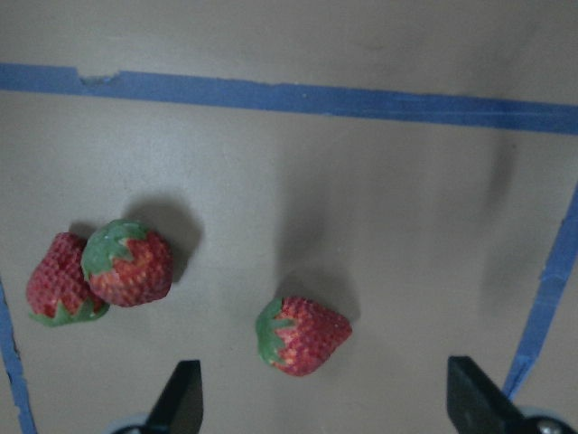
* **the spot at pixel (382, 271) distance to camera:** 7 inches.
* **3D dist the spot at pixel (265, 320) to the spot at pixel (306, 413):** 3 inches.
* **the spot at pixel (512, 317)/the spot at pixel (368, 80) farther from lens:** The spot at pixel (512, 317).
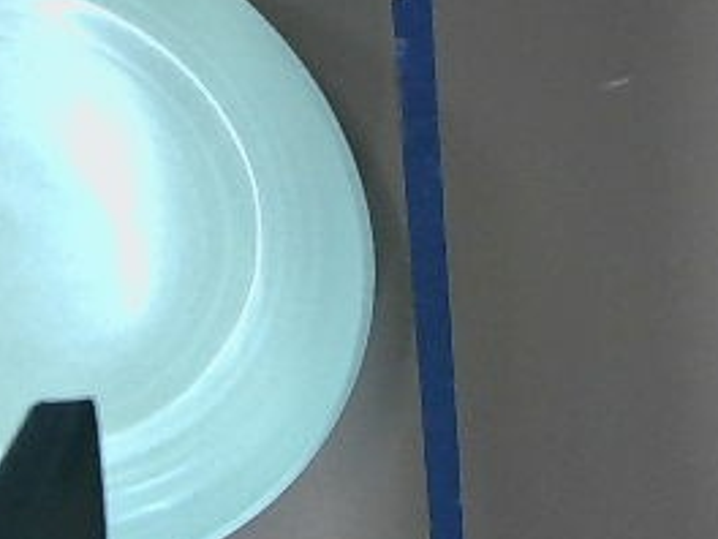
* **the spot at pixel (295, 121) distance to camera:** 12 inches.
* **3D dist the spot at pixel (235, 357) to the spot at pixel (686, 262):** 5 inches.
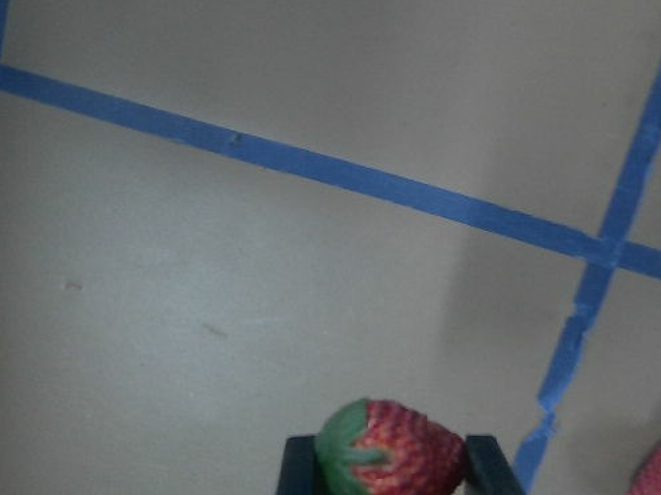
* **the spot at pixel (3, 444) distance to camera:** 10 inches.
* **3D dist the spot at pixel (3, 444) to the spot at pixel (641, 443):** 10 inches.
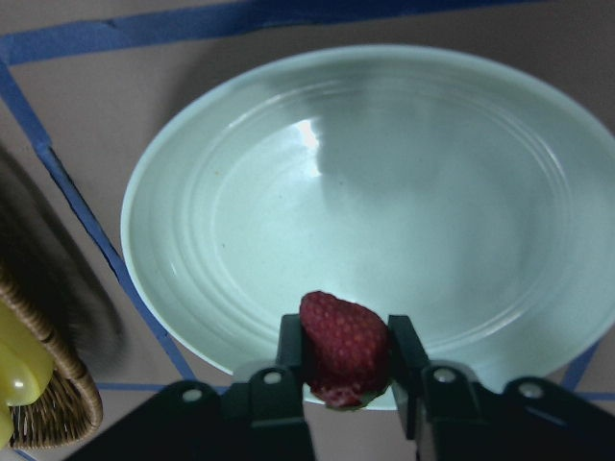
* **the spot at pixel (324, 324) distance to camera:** 5 inches.
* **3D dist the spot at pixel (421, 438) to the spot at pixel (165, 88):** 5 inches.
